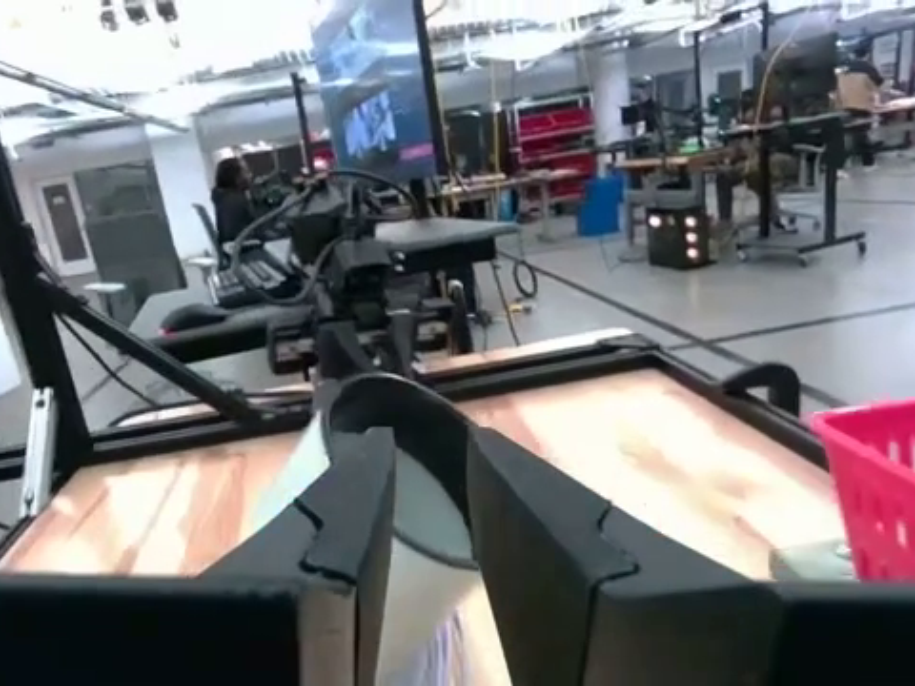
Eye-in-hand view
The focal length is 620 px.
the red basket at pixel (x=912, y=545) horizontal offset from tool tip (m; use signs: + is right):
0.134
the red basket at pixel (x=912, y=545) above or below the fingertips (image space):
below
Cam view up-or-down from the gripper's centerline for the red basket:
down
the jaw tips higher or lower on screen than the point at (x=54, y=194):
lower
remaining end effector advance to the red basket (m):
0.039
